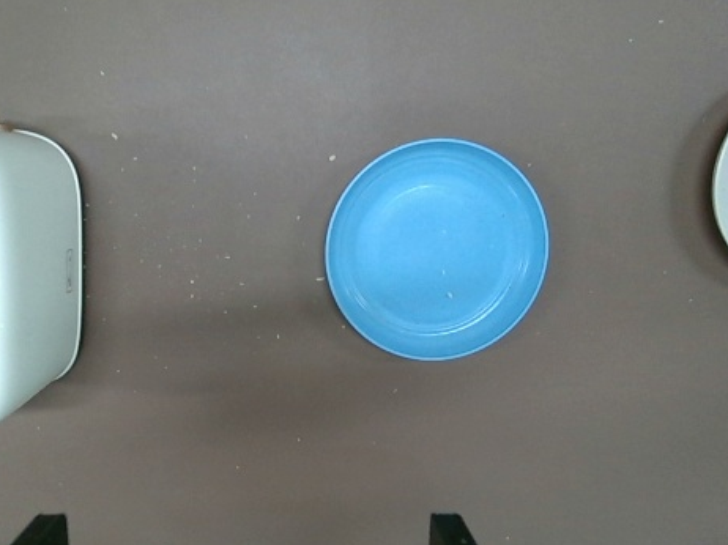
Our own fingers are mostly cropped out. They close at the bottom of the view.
<question>how far do I still have to push forward to be even with the blue plate @ x=437, y=233
Answer in inches. Say it as you would aloud.</question>
<answer>sixteen inches</answer>
<question>Distance and direction, both horizontal and vertical, from the gripper's aim to the blue plate @ x=437, y=233? Answer in inches. Say it as you would aloud.</question>
<answer>right six inches, up three inches</answer>
